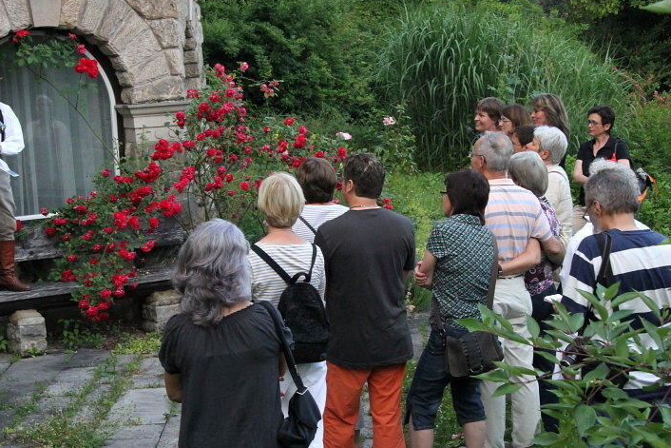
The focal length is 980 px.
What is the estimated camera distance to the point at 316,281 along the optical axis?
450cm

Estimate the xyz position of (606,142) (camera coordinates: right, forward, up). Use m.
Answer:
(2.01, 7.32, 0.61)

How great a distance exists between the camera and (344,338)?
4722mm

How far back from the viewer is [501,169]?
538 centimetres

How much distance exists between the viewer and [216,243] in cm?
340

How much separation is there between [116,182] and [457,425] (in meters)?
3.71

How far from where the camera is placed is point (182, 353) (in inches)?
134

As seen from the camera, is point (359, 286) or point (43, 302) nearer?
point (359, 286)

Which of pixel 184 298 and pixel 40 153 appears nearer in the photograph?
pixel 184 298

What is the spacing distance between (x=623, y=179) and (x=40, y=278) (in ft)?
19.0

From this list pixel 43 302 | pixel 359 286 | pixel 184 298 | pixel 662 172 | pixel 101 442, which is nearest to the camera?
pixel 184 298

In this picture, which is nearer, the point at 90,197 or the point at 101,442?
the point at 101,442

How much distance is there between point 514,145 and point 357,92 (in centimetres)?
794

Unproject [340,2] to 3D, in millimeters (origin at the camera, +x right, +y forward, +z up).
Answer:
(89, 17087, 3851)

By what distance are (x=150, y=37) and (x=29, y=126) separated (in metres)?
1.34

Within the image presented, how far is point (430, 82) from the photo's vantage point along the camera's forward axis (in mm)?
13298

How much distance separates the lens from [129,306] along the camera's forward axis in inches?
342

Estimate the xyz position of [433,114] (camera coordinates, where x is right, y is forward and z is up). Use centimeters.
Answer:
(134, 1338, 149)

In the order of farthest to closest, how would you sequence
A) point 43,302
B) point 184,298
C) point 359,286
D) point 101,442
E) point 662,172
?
point 662,172 > point 43,302 > point 101,442 > point 359,286 > point 184,298

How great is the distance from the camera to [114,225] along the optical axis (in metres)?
8.00

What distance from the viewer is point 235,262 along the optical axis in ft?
11.2

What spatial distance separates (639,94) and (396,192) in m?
5.40

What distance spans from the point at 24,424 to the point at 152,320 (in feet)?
7.40
